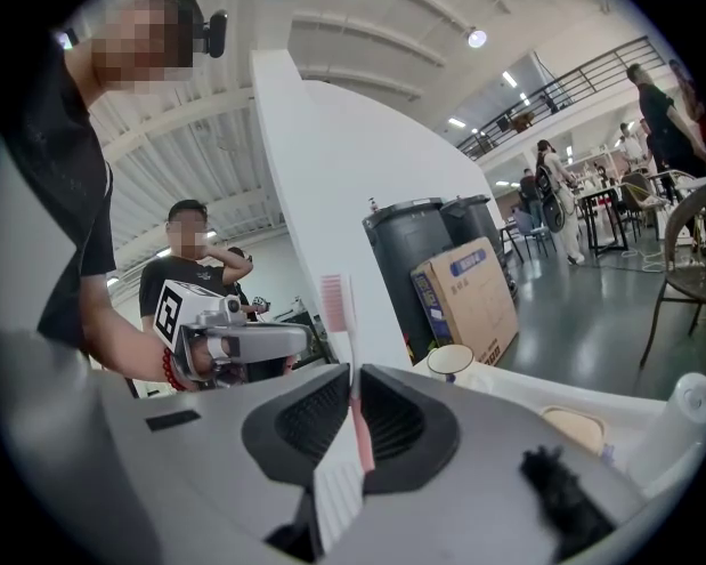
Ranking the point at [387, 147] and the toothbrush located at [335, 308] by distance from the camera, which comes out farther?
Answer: point at [387, 147]
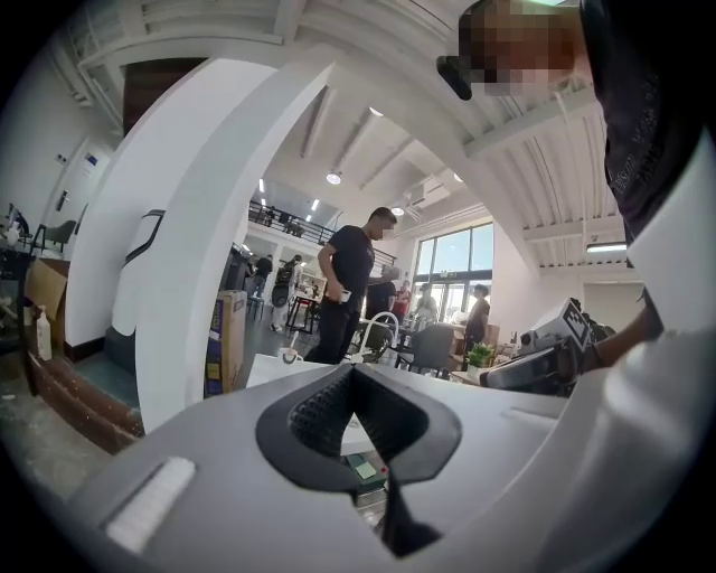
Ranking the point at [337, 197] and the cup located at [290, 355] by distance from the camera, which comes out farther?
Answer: point at [337, 197]
